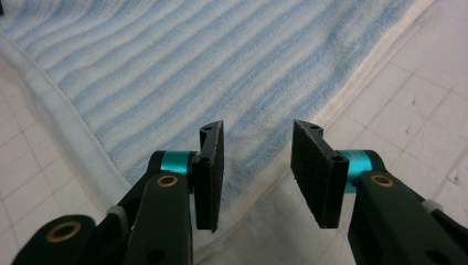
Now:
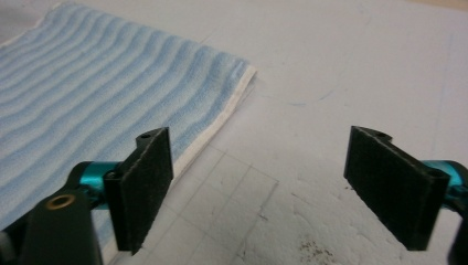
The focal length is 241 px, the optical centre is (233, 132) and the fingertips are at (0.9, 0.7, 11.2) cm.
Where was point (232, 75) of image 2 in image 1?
out of view
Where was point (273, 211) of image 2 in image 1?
out of view
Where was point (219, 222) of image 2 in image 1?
[418, 141]
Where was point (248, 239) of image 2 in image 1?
[461, 164]
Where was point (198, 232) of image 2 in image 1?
[392, 147]
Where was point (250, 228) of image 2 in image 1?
[461, 153]
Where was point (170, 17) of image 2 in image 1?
out of view
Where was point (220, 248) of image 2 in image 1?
[424, 168]
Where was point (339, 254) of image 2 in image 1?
out of view
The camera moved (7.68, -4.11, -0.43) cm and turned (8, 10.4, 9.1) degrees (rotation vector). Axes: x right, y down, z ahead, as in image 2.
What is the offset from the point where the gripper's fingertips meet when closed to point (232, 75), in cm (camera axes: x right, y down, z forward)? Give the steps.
Match in image 1: out of view, so can't triangulate
Depth by eye ≈ 20.0 cm
Right of the camera = (x − centre x) × depth / focal length = (232 − 233) × 20.0 / 241 = -0.1 cm
Down from the camera = (y − centre y) × depth / focal length = (75 − 132) × 20.0 / 241 = -4.7 cm
Offset = (right, down, depth) − fingertips = (-0.1, -4.7, 20.0) − (0.9, 0.7, 11.2) = (-1.0, -5.4, 8.8) cm
Is that point where the fingertips would close? no
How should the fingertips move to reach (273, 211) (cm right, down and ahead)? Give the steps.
Match in image 1: out of view, so can't triangulate
Depth by eye ≈ 13.5 cm
Right of the camera = (x − centre x) × depth / focal length = (273 − 233) × 13.5 / 241 = 2.2 cm
Down from the camera = (y − centre y) × depth / focal length = (211 − 132) × 13.5 / 241 = 4.4 cm
Offset = (right, down, depth) − fingertips = (2.2, 4.4, 13.5) − (0.9, 0.7, 11.2) = (1.3, 3.7, 2.3) cm
Is that point where the fingertips would close? no
